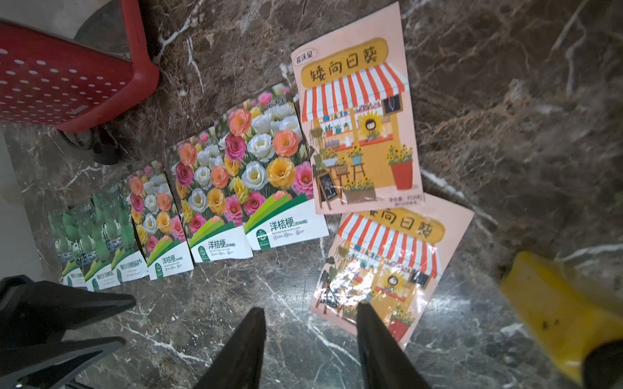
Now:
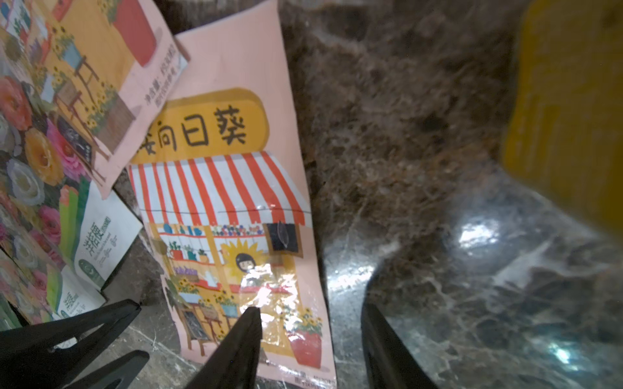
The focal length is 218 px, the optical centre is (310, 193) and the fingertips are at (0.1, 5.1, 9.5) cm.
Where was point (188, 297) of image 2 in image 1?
[341, 283]
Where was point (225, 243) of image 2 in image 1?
[389, 268]
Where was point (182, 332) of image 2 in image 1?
[316, 296]
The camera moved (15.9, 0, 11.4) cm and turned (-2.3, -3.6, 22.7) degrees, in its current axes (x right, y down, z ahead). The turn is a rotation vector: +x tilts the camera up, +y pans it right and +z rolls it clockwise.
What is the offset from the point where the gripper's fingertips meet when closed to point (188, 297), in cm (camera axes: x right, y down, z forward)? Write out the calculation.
Same point in image 1: (341, 283)
Lens distortion: small
Corrected for the turn = (341, 283) rotated by (2.3, 3.6, -22.7) degrees = (385, 253)
Shift in x = 385 − 188 = 197 px
Pixels from centre = 385 − 310 = 75 px
Depth = (focal length × move right − pixels from centre × move ahead) / shift = (218 × 15.9 − 75 × 11.4) / 197 = (3466.2 − 855) / 197 = 2611.2 / 197 = 13.3 cm
Right of the camera ≈ -7.4 cm
Down from the camera ≈ 6.0 cm
From the fingertips = (right, down, depth) − fingertips = (-7.4, 6.0, 13.3) − (0.1, 5.1, 9.5) = (-7.5, 0.9, 3.8) cm
Between the fingers? no
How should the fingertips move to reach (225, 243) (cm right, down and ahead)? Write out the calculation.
Same point in image 1: (389, 268)
Lens distortion: small
Corrected for the turn = (389, 268) rotated by (2.3, 3.6, -22.7) degrees = (425, 221)
Shift in x = 425 − 225 = 200 px
Pixels from centre = 425 − 310 = 115 px
Depth = (focal length × move right − pixels from centre × move ahead) / shift = (218 × 15.9 − 115 × 11.4) / 200 = (3466.2 − 1311) / 200 = 2155.2 / 200 = 10.8 cm
Right of the camera ≈ -4.2 cm
Down from the camera ≈ 2.3 cm
From the fingertips = (right, down, depth) − fingertips = (-4.2, 2.3, 10.8) − (0.1, 5.1, 9.5) = (-4.3, -2.8, 1.3) cm
Between the fingers? no
